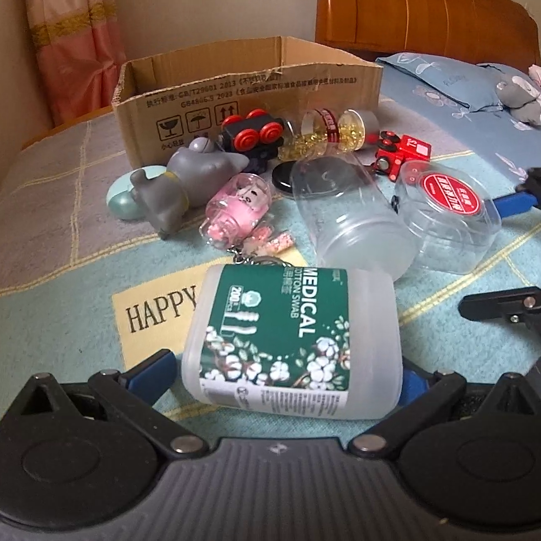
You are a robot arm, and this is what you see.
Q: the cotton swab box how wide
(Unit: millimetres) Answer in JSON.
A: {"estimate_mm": 82}
